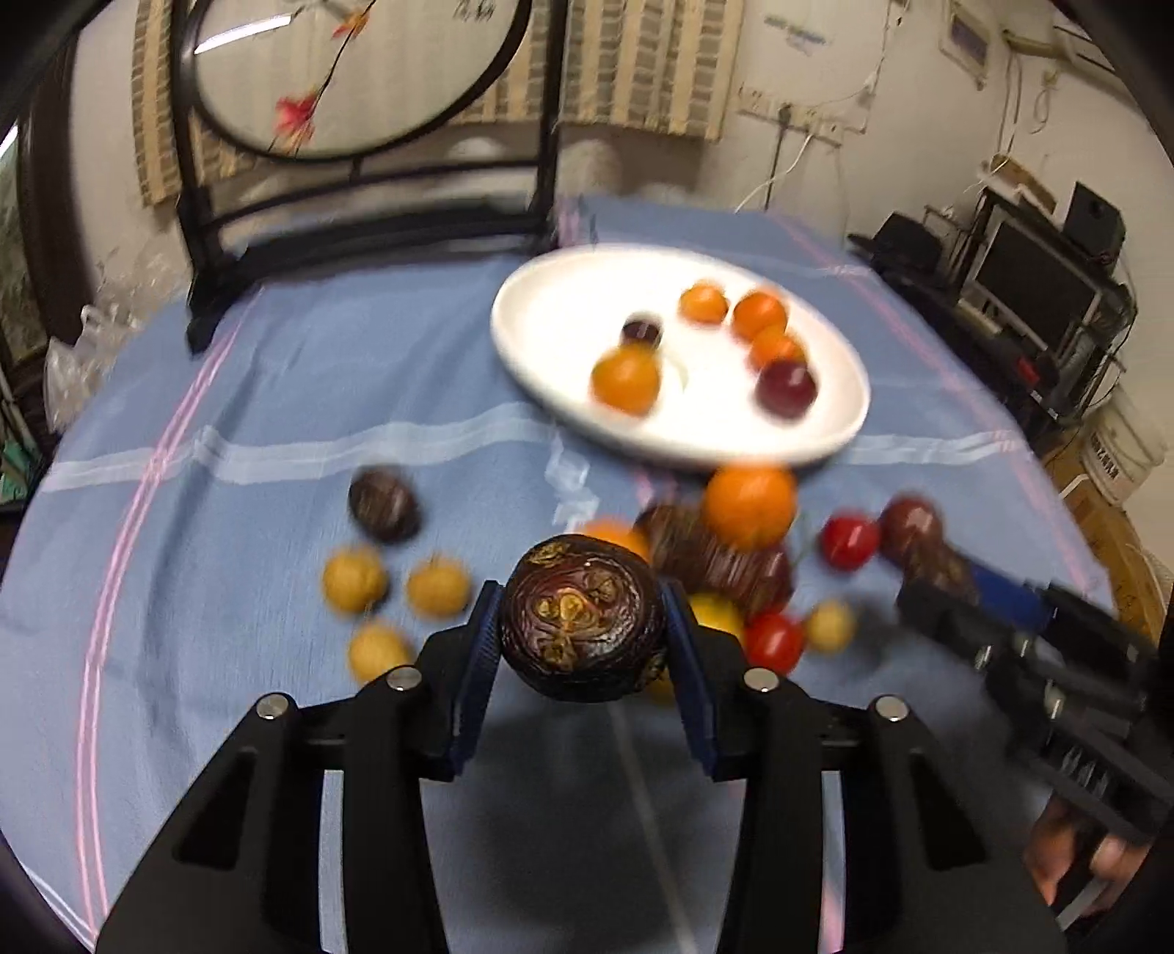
Comparing the dark chestnut-like fruit seen at (580, 621) and the red tomato seen at (850, 538), the physically smaller object is the red tomato.
Left/right direction to push the red tomato seen at (850, 538) to the white plate seen at (564, 306): left.
With the dark chestnut-like fruit seen at (580, 621) as the reference, the red tomato seen at (850, 538) lies to the right in the picture.
